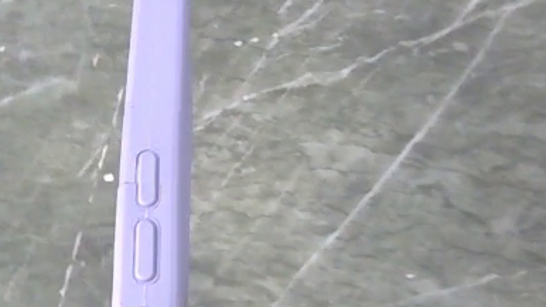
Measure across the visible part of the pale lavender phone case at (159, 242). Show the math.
Real span ≈ 1.2 cm
Edge pixels: (114, 242), (188, 243)
Span in pixels = √((188 − 114)² + (243 − 242)²) = 74 px
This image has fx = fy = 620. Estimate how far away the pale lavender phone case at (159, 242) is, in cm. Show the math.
Depth = focal length × real span ÷ span in pixels = 620 × 1.2 ÷ 74 = 10.1 cm
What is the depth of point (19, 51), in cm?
43.8
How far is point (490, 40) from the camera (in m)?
0.351
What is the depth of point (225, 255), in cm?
39.3
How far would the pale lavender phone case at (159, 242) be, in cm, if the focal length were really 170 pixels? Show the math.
Depth = focal length × real span ÷ span in pixels = 170 × 1.2 ÷ 74 = 2.8 cm
